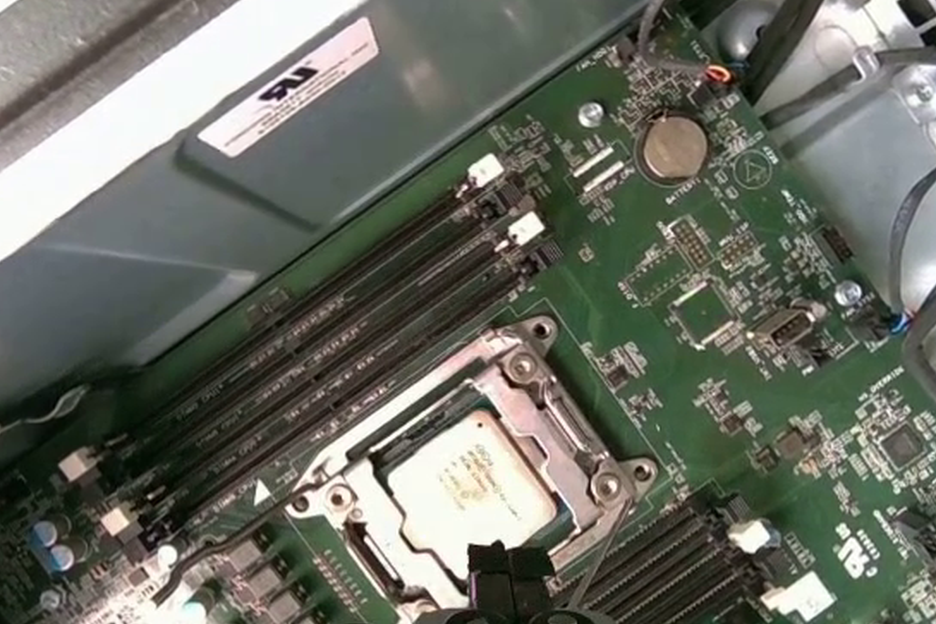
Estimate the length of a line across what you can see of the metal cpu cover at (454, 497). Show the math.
Real size: about 8.3 cm
Edge pixels: (361, 565), (577, 410)
Size in pixels = sqrt((577 - 361)^2 + (565 - 410)^2) = 266 px
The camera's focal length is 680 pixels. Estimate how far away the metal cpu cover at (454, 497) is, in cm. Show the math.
Distance from the camera = focal length * real size / size in pixels = 680 * 8.3 / 266 = 21.2 cm
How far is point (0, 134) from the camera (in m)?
0.07
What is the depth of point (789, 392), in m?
0.22
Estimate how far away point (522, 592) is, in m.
0.13
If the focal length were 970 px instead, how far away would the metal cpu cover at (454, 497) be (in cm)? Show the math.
Distance from the camera = focal length * real size / size in pixels = 970 * 8.3 / 266 = 30.3 cm
